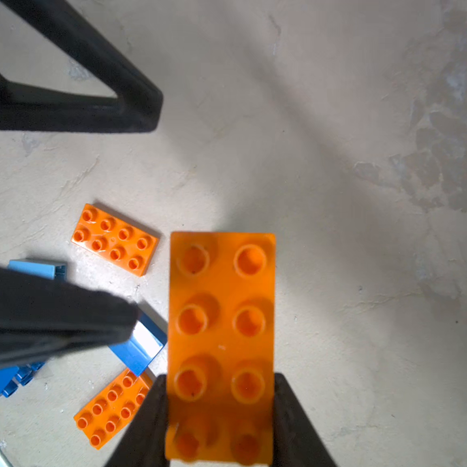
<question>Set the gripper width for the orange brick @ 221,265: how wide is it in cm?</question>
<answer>3.2 cm.</answer>
